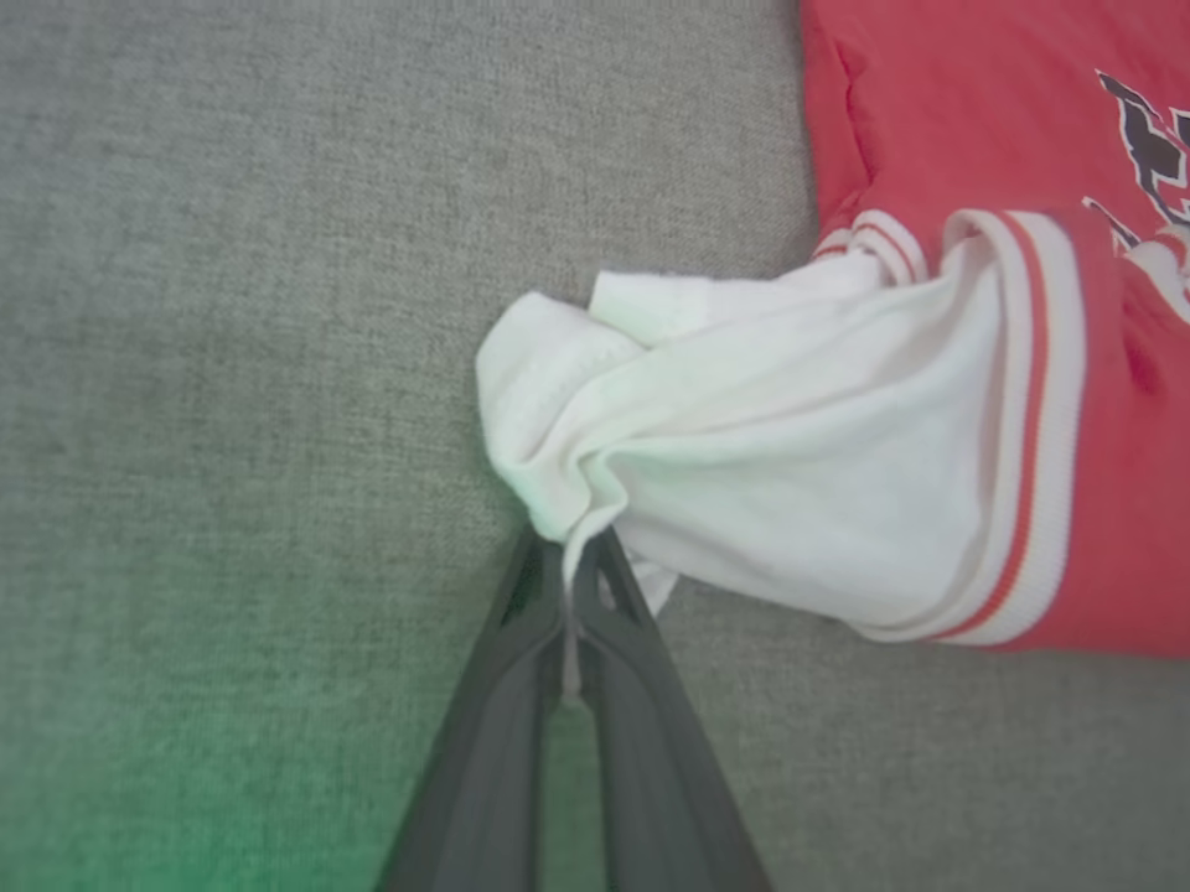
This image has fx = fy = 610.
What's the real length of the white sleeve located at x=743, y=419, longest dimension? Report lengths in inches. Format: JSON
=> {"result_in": 2.8}
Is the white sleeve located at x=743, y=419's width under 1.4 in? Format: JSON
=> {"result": false}
